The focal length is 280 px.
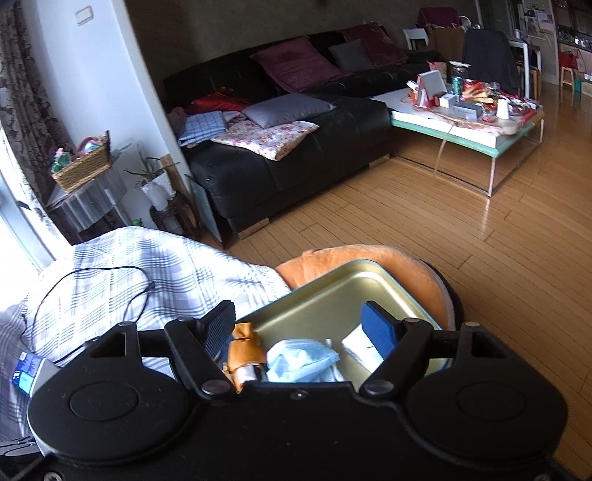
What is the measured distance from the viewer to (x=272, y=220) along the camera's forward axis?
4.042 ft

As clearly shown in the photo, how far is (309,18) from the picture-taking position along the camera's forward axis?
208.2 centimetres

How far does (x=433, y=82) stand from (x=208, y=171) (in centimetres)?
113.2

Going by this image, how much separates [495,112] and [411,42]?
273.3 cm

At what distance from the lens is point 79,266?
576 millimetres

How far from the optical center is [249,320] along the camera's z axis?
0.36 m

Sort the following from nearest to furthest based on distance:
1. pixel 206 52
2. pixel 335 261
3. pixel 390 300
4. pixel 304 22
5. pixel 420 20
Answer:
pixel 390 300 < pixel 335 261 < pixel 206 52 < pixel 304 22 < pixel 420 20

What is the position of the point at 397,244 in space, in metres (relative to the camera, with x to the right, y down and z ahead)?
(0.350, 0.005, 0.943)

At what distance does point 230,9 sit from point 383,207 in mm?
2204

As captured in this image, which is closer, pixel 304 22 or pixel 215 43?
pixel 215 43

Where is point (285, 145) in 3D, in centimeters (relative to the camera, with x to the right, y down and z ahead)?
(-5.1, -37.0, 101.8)

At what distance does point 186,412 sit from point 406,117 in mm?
1411

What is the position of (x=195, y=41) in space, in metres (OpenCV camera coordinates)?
(-0.856, -1.674, 1.738)

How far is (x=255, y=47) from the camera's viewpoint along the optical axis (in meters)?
1.98

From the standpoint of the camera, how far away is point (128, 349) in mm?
66

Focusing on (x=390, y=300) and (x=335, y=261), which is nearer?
(x=390, y=300)

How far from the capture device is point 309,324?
35.3 cm

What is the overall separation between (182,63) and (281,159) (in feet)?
5.30

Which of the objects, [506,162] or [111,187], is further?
[506,162]

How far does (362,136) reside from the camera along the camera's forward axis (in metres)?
1.21

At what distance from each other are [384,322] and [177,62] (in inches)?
96.36

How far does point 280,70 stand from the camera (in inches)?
76.71

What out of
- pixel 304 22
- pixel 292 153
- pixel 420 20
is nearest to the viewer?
pixel 292 153
